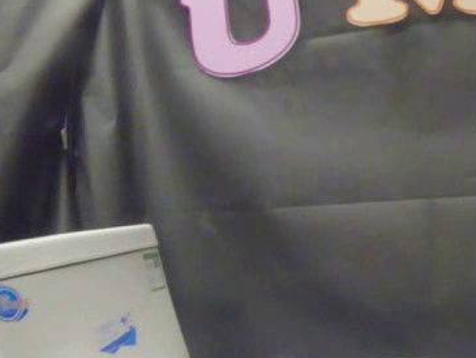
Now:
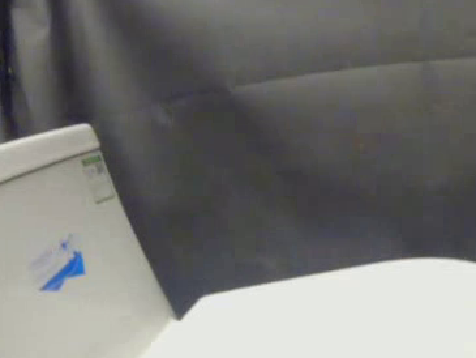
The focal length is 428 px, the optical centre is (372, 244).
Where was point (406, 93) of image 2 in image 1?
[413, 224]
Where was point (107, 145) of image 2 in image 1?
[162, 243]
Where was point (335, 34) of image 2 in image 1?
[359, 170]
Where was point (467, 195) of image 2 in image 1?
[460, 312]
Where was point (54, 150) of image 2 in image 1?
[123, 243]
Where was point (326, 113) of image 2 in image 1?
[346, 236]
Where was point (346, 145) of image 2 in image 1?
[360, 265]
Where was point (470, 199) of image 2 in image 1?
[462, 315]
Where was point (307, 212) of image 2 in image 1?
[323, 318]
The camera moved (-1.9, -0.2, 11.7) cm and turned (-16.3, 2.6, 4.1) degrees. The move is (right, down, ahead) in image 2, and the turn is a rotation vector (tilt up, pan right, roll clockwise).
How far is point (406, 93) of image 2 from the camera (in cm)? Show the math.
Match in image 1: (413, 224)
Lens distortion: too large to triangulate
Estimated depth ~ 55.8 cm
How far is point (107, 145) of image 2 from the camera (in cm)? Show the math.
Match in image 1: (162, 243)
Lens distortion: too large to triangulate
Estimated depth ~ 64.2 cm
